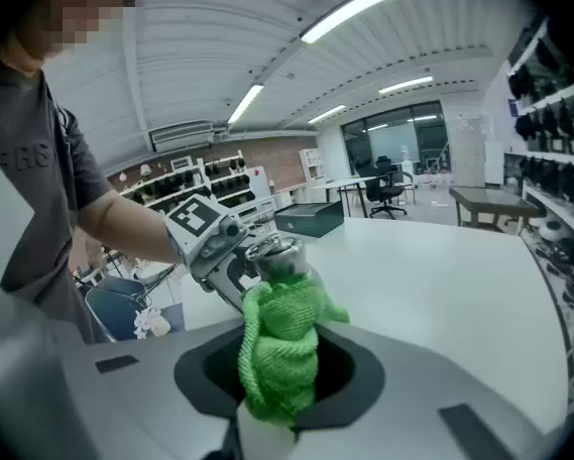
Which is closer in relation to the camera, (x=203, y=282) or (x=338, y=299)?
(x=203, y=282)

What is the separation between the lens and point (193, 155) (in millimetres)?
3209

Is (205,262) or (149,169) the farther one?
(149,169)

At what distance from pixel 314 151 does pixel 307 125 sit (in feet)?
3.317

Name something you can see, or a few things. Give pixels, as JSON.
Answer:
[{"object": "bunched green cloth", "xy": [281, 345]}]

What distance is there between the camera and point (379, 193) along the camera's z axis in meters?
2.233

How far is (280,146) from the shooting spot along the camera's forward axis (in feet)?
15.649

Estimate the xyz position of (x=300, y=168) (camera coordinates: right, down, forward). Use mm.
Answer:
(474, -2196, 5302)

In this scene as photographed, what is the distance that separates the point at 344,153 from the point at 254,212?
4.292 m

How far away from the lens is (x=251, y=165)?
4211 mm

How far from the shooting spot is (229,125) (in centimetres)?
325.9

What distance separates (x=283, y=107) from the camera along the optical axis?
3497 mm

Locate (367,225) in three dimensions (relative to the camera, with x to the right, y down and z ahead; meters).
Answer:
(0.250, -0.016, 0.443)

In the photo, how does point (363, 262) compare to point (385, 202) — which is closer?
point (363, 262)

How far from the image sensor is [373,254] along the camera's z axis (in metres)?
0.302

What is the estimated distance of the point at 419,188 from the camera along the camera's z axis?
11.830 feet

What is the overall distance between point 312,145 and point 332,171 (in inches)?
51.31

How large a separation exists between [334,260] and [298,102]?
4576mm
